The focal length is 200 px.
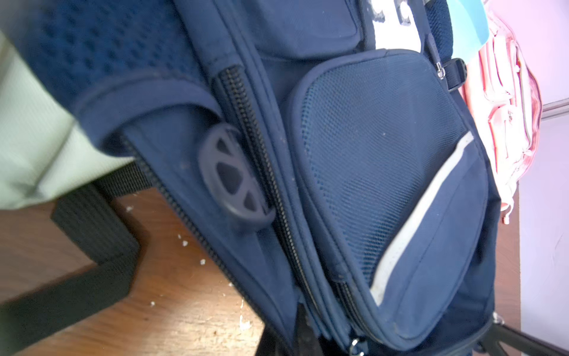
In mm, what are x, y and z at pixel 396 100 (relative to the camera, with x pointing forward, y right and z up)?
(138, 78, 53)

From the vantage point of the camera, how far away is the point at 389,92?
0.13 m

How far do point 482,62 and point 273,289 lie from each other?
452 mm

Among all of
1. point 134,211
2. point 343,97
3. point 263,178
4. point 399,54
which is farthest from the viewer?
point 399,54

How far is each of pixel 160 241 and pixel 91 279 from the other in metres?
0.04

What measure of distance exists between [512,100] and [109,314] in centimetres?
60.7

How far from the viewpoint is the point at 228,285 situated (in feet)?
0.50

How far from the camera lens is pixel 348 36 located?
0.12m

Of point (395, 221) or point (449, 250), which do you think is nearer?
point (395, 221)

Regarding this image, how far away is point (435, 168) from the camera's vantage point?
0.15m

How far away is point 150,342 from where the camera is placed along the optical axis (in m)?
0.13

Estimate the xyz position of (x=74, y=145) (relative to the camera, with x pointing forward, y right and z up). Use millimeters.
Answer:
(95, -100, 17)

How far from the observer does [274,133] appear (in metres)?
0.07

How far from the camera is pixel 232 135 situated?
0.07m

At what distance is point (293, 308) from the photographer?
7.8cm

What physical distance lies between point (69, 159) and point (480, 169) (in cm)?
31.1

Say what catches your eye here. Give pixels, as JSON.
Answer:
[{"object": "beige backpack", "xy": [34, 138]}]

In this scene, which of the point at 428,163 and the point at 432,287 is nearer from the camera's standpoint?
the point at 432,287
